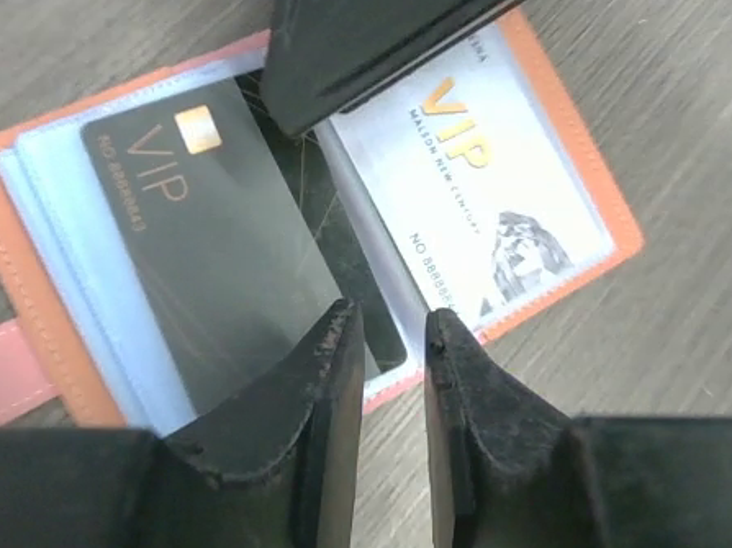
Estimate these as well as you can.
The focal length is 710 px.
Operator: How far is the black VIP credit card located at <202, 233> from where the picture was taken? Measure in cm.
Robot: Somewhere near 17.7cm.
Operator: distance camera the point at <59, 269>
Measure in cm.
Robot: Its depth is about 17.3cm.
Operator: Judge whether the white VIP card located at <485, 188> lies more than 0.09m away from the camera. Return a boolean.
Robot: True
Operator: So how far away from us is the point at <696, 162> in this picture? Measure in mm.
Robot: Roughly 221mm from the viewpoint.
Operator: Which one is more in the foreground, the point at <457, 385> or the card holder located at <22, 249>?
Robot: The point at <457, 385> is in front.
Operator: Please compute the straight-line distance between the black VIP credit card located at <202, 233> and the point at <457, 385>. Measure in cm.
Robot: My estimate is 9.8cm.
